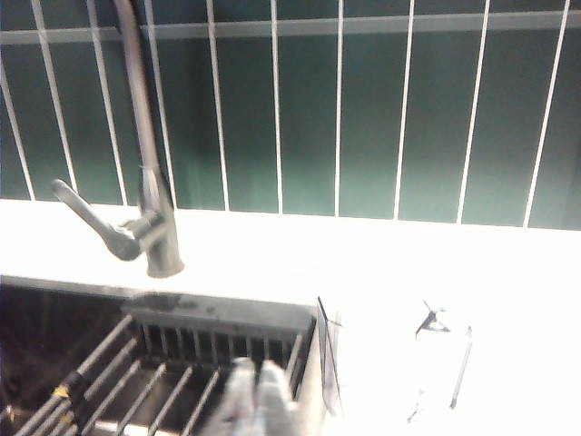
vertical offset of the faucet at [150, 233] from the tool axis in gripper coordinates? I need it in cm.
down by 18.2
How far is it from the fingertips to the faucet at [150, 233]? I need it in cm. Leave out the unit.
40.8
